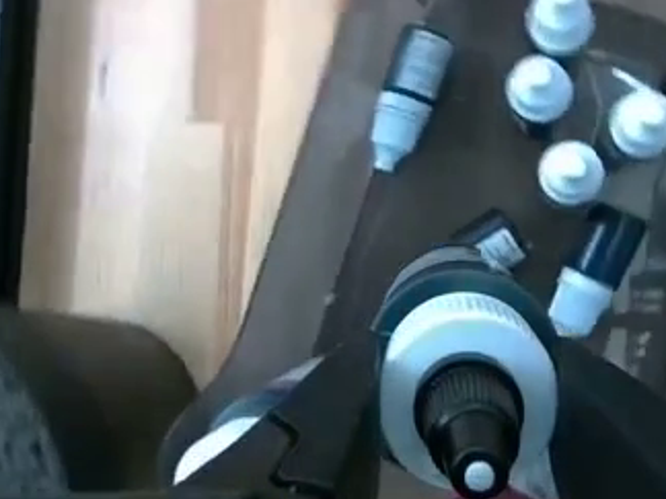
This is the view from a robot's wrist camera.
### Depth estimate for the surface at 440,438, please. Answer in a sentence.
From where the picture was taken, the surface at 440,438 is about 84 millimetres away.

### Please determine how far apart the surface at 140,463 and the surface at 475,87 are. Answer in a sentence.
The 3D distance between the surface at 140,463 and the surface at 475,87 comes to 160 millimetres.

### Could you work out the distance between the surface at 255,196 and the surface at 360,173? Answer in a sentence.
As the crow flies, the surface at 255,196 to the surface at 360,173 is 41 millimetres.

